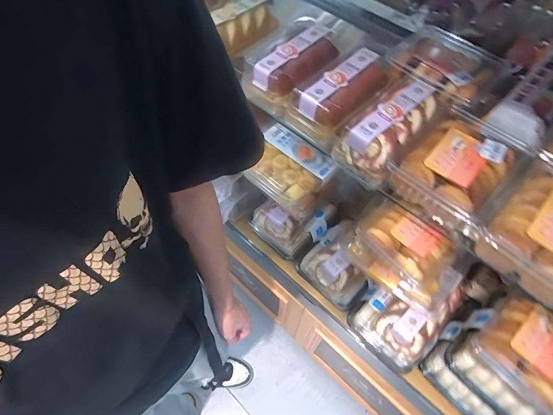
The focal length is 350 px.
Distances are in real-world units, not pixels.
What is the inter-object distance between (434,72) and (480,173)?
22.4cm

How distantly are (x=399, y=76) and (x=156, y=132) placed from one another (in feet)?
1.75

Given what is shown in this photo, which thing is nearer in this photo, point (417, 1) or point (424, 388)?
point (424, 388)

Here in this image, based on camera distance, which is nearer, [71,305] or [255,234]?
[71,305]

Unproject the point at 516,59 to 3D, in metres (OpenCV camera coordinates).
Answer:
(0.450, -0.277, 0.658)

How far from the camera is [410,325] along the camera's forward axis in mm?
634

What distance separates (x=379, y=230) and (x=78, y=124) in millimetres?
514

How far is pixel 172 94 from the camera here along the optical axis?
0.817ft

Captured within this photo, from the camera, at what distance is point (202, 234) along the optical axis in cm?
43.6

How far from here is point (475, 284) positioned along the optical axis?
764 millimetres

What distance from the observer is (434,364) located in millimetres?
686

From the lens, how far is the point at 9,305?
203mm

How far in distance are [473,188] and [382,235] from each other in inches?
6.27

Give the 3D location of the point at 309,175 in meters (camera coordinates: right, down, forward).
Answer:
(0.063, -0.062, 0.664)

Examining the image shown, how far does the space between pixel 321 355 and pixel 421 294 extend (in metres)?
0.56

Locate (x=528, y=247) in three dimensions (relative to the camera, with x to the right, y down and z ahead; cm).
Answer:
(32.4, 5.2, 44.8)

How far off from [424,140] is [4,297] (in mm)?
551

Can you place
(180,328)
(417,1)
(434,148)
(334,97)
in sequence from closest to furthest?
(180,328) < (434,148) < (334,97) < (417,1)

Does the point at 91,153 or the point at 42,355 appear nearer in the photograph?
the point at 91,153

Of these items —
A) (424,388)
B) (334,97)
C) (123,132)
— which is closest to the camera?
(123,132)

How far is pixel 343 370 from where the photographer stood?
99.8 cm

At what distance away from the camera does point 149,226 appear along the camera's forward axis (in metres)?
0.27

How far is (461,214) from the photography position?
1.551 feet
